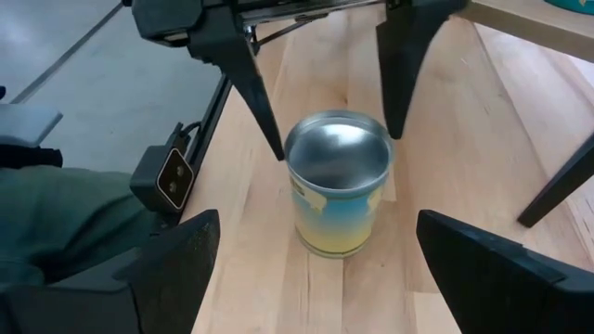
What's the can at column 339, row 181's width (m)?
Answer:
0.056 m
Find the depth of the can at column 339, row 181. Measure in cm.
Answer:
17.3 cm
